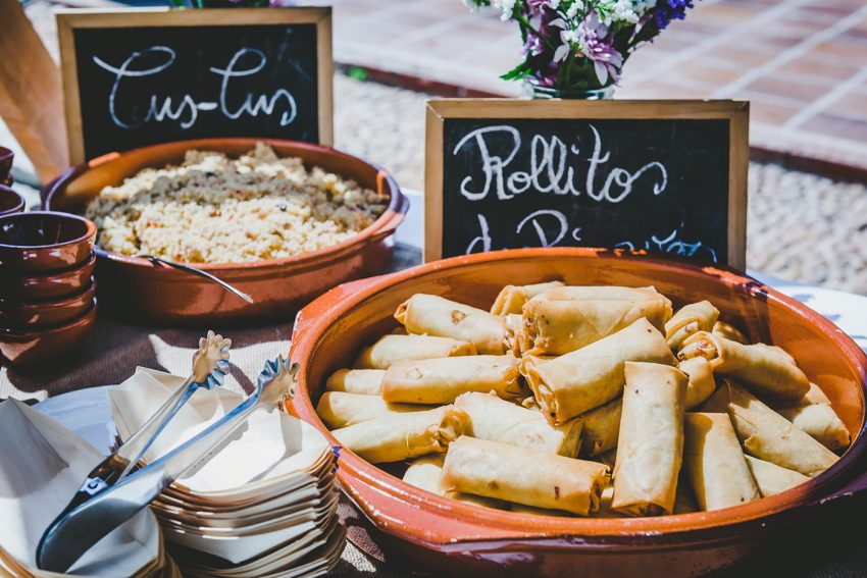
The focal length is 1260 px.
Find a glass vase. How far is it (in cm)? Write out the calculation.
Pixel: (567, 93)
Endpoints: (524, 91), (613, 94)
Apparent size = √((613 − 524)² + (94 − 91)²) = 89 px
Actual size ≈ 8.0 cm
Depth = focal length × actual size / apparent size = 1260 × 8.0 / 89 = 113.3 cm
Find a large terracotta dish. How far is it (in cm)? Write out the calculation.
Pixel: (253, 276)
Endpoints: (45, 206), (388, 243)
Apparent size = √((388 − 45)² + (243 − 206)²) = 345 px
Actual size ≈ 30.9 cm
Depth = focal length × actual size / apparent size = 1260 × 30.9 / 345 = 112.9 cm
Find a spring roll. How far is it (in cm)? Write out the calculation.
Pixel: (524, 476)
Endpoints: (447, 462), (602, 488)
Apparent size = √((602 − 447)² + (488 − 462)²) = 157 px
Actual size ≈ 10.7 cm
Depth = focal length × actual size / apparent size = 1260 × 10.7 / 157 = 85.9 cm
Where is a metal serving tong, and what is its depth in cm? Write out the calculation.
Pixel: (152, 478)
Endpoints: (38, 562), (295, 370)
Apparent size = √((295 − 38)² + (562 − 370)²) = 321 px
Actual size ≈ 19.1 cm
Depth = focal length × actual size / apparent size = 1260 × 19.1 / 321 = 75.0 cm
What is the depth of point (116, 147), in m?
1.366
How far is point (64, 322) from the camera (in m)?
1.028
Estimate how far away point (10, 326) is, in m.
1.012
